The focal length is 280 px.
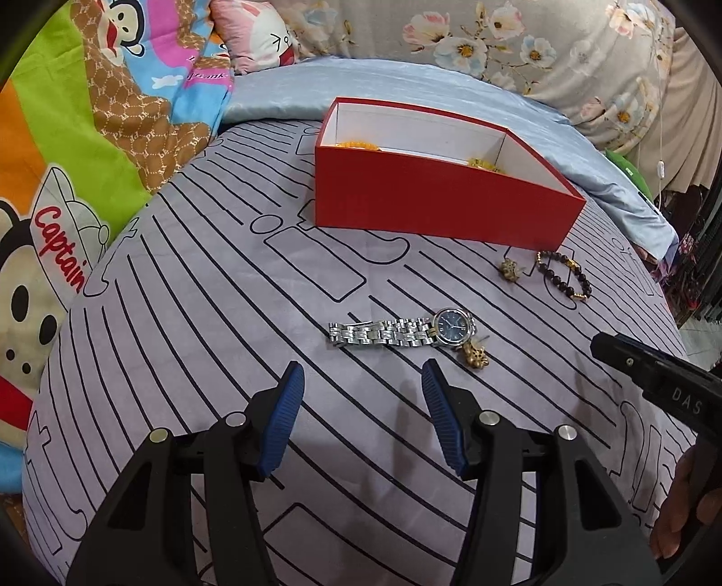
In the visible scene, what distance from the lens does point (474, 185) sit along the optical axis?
0.172 m

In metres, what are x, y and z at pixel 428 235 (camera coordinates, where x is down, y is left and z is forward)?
(-0.046, -0.053, 0.213)

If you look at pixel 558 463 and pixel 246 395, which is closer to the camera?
pixel 558 463

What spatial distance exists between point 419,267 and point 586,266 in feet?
0.650

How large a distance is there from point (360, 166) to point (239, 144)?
0.244 m

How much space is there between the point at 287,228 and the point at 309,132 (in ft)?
0.739

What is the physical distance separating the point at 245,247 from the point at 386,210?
0.105m

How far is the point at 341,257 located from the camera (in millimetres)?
188

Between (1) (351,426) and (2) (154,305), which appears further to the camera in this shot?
(2) (154,305)

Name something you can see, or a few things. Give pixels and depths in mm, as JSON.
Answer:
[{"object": "striped bed cover", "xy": [189, 315], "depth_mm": 146}, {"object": "silver watch", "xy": [401, 334], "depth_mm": 152}, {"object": "small gold charm", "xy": [474, 354], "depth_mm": 146}, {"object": "red box", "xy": [433, 203], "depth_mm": 187}]

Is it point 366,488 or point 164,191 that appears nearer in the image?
point 366,488

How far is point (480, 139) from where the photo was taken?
11.87 inches

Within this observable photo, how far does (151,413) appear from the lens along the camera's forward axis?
0.349 feet

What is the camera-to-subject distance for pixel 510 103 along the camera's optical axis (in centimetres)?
74.3

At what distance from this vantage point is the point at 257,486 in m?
0.097

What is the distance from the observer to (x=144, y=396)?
0.363 ft

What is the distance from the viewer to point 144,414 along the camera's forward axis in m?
0.104

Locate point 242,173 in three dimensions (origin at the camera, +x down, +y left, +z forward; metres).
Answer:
(-0.125, 0.124, 0.252)
